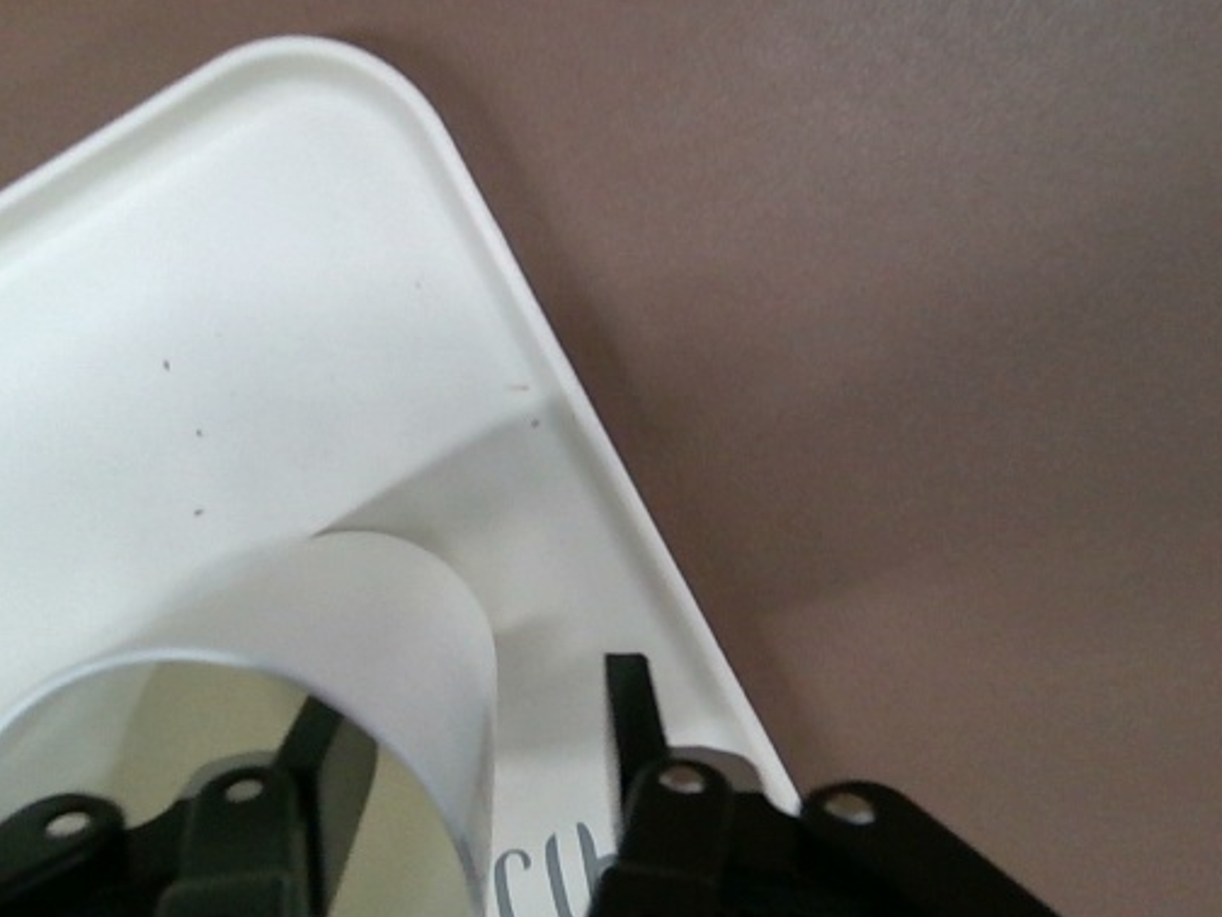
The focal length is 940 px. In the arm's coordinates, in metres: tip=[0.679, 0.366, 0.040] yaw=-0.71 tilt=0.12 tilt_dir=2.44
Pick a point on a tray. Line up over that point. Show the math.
Tray: pixel (129, 406)
Going straight down, the gripper lands at: (484, 702)
Gap right in the image ~ -0.085 m
Gap up in the image ~ 0.045 m
Image right, in the arm's axes = (cos(yaw), sin(yaw)) = (cos(-0.71), sin(-0.71)) = (0.758, -0.652)
Image up, in the arm's axes = (-sin(yaw), cos(yaw)) = (0.652, 0.758)
Move = gap right * image right + gap up * image up = -0.085 * (0.758, -0.652) + 0.045 * (0.652, 0.758) = (-0.035, 0.090) m
New position = tip + move = (0.679, 0.366) + (-0.035, 0.090) = (0.644, 0.456) m
Length of the move = sqrt((-0.035)**2 + 0.090**2) = 0.097 m
Lined up before the move (within 0.02 m)? 0.097 >= 0.02, so no
